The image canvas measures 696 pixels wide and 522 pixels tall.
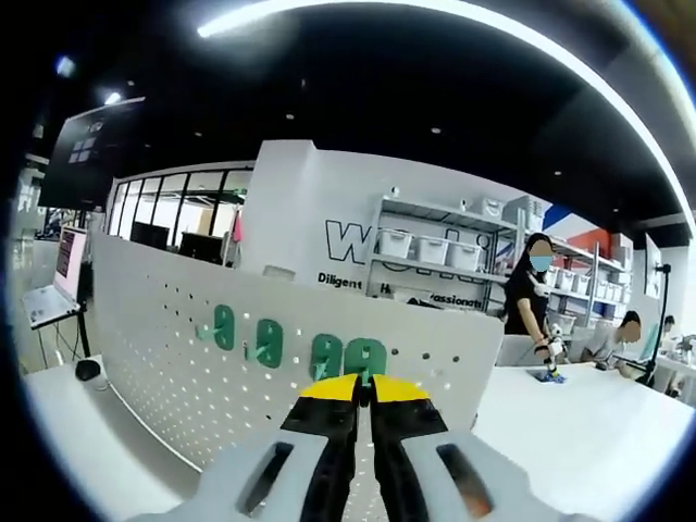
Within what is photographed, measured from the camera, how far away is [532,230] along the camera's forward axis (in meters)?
2.050

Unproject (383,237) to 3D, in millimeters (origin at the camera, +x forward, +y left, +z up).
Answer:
(2025, -201, 258)

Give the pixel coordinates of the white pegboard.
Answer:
(162, 336)

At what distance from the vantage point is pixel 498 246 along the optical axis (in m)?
2.582

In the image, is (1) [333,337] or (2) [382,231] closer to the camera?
(1) [333,337]

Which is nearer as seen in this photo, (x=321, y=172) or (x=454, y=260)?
(x=454, y=260)

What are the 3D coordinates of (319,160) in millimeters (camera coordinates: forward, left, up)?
(2725, 536, 1376)

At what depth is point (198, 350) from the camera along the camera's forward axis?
18.6 cm

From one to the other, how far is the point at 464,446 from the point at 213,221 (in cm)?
427.0

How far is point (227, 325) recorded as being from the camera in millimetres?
181

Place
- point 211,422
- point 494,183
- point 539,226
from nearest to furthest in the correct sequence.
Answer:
point 211,422 → point 539,226 → point 494,183

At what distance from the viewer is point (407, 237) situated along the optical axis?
202.2 cm

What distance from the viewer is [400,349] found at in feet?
0.547

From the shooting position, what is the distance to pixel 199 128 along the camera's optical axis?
2.261m

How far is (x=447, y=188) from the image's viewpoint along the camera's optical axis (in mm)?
2613

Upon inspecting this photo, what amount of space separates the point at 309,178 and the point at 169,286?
2.751 metres

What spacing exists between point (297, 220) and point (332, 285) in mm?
862

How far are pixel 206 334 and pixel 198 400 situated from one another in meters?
0.101
